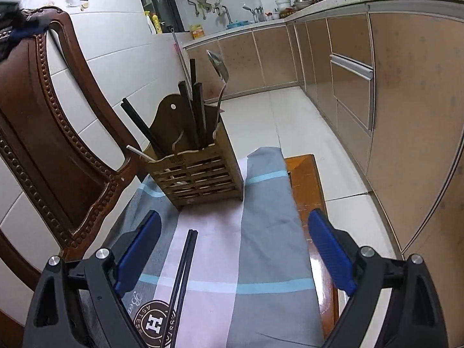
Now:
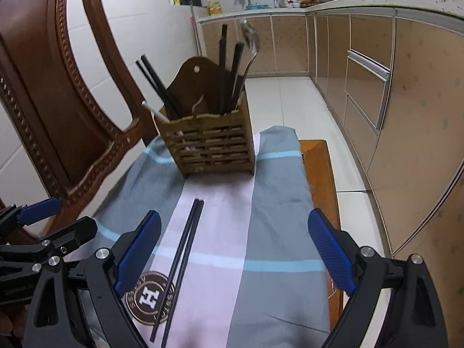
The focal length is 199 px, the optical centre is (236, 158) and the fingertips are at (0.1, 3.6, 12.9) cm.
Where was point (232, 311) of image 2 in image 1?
[227, 333]
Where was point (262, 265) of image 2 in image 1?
[254, 288]
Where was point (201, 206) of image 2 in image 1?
[195, 236]
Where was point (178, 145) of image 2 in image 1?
[167, 181]
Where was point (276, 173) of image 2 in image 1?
[264, 196]
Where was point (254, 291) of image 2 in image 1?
[247, 312]
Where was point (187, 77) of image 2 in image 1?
[166, 115]
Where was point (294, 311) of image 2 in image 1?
[286, 329]
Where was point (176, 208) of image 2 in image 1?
[172, 240]
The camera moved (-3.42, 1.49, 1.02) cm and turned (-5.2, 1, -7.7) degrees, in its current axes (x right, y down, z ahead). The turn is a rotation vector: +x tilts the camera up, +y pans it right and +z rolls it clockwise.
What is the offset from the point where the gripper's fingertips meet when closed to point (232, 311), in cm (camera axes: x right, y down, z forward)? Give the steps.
Match in image 1: (227, 333)
Lens distortion: too large to triangulate
Depth ≈ 17.4 cm
Right of the camera ≈ -0.4 cm
Down from the camera ≈ 17.3 cm
From the fingertips = (right, down, depth) − fingertips = (-0.4, 17.3, 17.4) − (0.1, 3.6, 12.9) = (-0.5, 13.7, 4.5) cm
Is that point where the fingertips would close? no
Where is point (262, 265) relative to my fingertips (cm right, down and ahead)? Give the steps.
Match in image 1: (254, 288)
Lens distortion: too large to triangulate
Depth ≈ 21.4 cm
Right of the camera ≈ 3.2 cm
Down from the camera ≈ 13.1 cm
From the fingertips = (right, down, depth) − fingertips = (3.2, 13.1, 21.4) − (0.1, 3.6, 12.9) = (3.1, 9.5, 8.5) cm
Is that point where the fingertips would close? no
